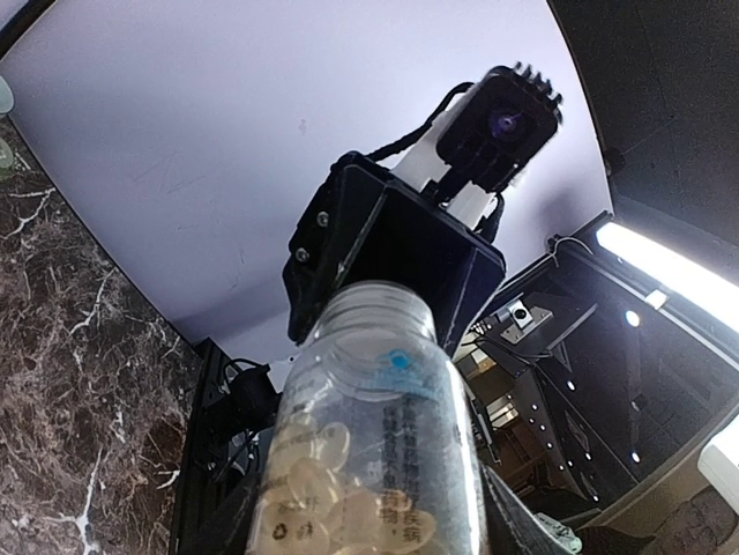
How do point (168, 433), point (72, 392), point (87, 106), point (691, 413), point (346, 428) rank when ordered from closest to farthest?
point (346, 428), point (72, 392), point (168, 433), point (87, 106), point (691, 413)

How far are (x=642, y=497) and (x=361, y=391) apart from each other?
267.2 cm

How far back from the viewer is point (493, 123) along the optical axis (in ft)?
0.483

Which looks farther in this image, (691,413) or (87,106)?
(691,413)

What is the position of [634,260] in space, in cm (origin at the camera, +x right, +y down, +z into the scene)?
(48.7, -3.3, 58.6)

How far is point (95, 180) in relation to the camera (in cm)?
58.9

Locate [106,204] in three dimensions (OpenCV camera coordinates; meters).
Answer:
(-0.459, -0.136, 0.612)

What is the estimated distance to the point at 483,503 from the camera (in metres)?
0.073

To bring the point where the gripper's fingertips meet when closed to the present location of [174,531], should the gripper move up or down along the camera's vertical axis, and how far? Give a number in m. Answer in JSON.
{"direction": "down", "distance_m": 0.246}

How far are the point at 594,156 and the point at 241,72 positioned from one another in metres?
0.738

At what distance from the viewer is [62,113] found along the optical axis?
52.1 cm

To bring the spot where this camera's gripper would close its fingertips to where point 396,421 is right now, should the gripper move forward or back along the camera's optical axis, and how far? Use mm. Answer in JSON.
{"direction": "back", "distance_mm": 18}

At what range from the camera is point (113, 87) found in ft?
1.737

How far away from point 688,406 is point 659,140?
254.2 centimetres

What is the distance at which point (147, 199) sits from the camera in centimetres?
62.7

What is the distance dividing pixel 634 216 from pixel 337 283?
3.309 meters

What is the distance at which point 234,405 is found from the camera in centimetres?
55.1

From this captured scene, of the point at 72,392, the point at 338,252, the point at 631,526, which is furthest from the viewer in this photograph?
the point at 631,526

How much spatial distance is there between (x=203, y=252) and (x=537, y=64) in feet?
2.416

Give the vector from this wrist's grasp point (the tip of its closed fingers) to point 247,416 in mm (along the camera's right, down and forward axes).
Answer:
(-162, 142, 435)

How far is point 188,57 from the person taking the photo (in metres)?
0.542

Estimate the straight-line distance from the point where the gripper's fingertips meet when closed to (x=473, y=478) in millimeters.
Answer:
32

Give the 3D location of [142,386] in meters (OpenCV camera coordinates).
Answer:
(-0.307, 0.152, 0.490)

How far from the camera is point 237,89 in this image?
58.4 centimetres

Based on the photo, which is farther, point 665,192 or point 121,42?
point 665,192

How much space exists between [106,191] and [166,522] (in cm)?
55.1

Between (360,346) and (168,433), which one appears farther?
(168,433)
